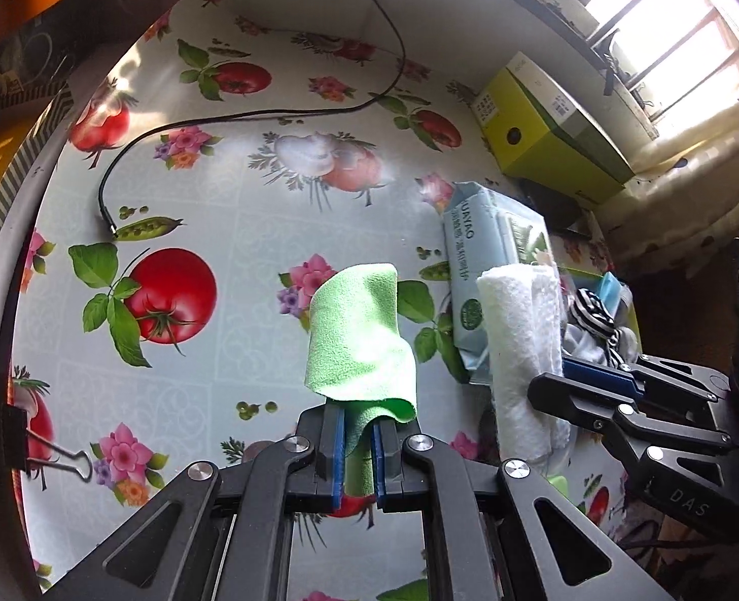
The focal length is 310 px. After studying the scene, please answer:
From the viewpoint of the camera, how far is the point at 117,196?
0.573ft

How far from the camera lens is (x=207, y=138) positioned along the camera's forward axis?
220 mm

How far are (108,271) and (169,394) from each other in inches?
3.88

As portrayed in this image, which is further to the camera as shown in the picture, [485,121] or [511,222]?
[485,121]

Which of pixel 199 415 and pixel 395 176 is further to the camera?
pixel 395 176

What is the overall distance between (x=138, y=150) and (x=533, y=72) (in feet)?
1.509

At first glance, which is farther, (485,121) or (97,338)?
(485,121)

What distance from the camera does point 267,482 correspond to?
0.204 ft

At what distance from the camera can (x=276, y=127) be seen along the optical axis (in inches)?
9.88

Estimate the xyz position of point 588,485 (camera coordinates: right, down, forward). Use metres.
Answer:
(0.287, 0.235, 0.274)

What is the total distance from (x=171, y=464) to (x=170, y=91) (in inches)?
12.87

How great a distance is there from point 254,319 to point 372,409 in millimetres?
132

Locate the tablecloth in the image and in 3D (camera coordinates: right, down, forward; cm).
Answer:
[234, 247], at (-9.5, -3.8, 20.4)

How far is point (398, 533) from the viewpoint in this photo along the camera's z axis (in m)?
0.184

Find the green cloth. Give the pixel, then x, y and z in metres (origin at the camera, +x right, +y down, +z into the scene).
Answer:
(359, 342), at (-0.003, 0.015, 0.108)

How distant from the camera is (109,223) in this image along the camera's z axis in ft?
0.526

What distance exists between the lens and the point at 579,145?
30.3 centimetres

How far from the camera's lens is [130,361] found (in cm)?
15.4

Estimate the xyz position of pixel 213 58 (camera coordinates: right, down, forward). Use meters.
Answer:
(-0.173, -0.280, 0.243)
